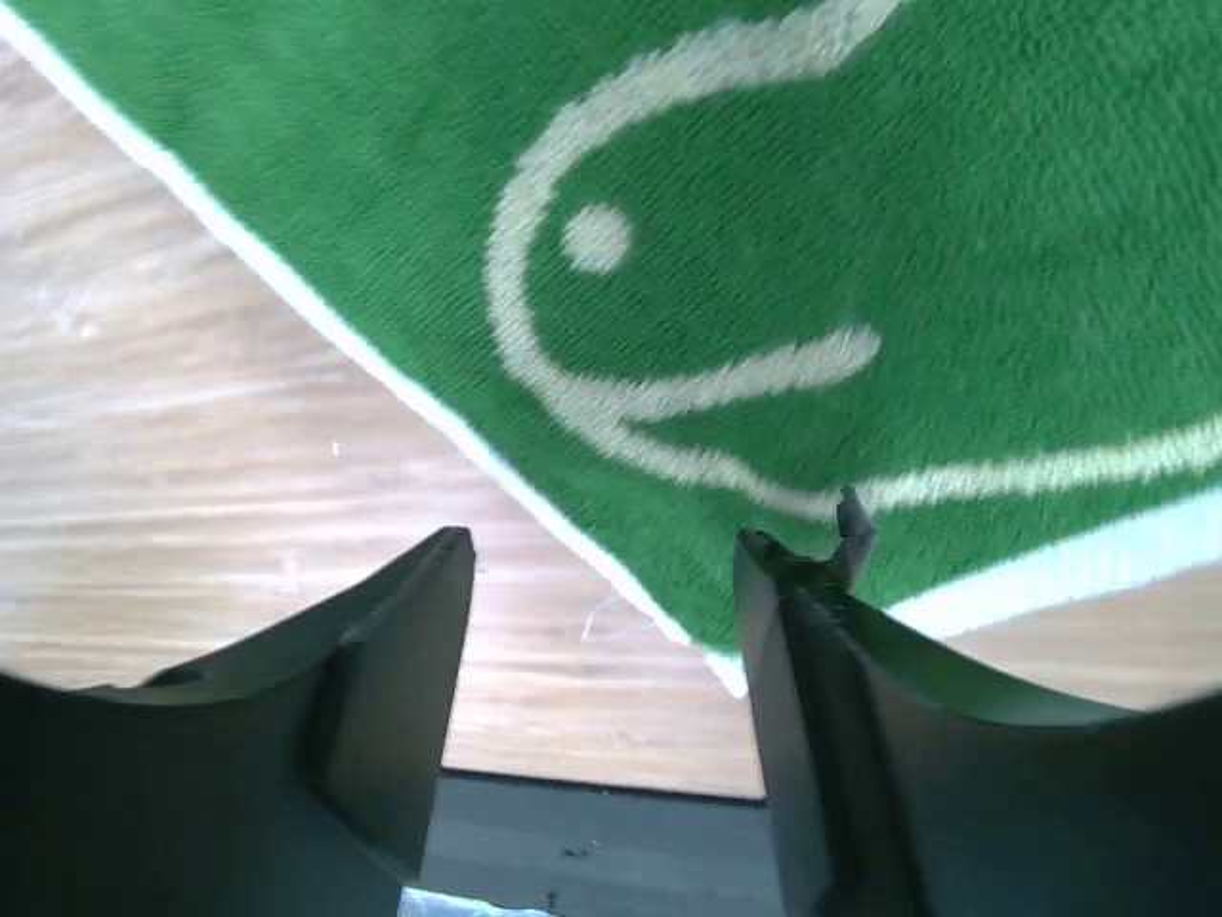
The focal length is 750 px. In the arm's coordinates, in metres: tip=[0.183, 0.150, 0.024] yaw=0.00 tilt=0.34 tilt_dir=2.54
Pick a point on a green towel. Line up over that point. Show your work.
Green towel: at (711, 262)
Spot straight below the gripper: (622, 493)
Gap right in the picture: about 0.015 m
Gap up in the picture: about 0.056 m
Picture right, in the arm's axes = (cos(yaw), sin(yaw)) = (cos(0.00), sin(0.00)) = (1.000, 0.000)
Picture up, in the arm's axes = (-sin(yaw), cos(yaw)) = (0.000, 1.000)
Move = gap right * picture right + gap up * picture up = 0.015 * (1.000, 0.000) + 0.056 * (0.000, 1.000) = (0.015, 0.056) m
Goal = tip + move = (0.183, 0.150) + (0.015, 0.056) = (0.198, 0.206) m
Distance to move = sqrt(0.015^2 + 0.056^2) = 0.058 m
Lined up already (within 0.02 m)? 0.058 >= 0.02, so no
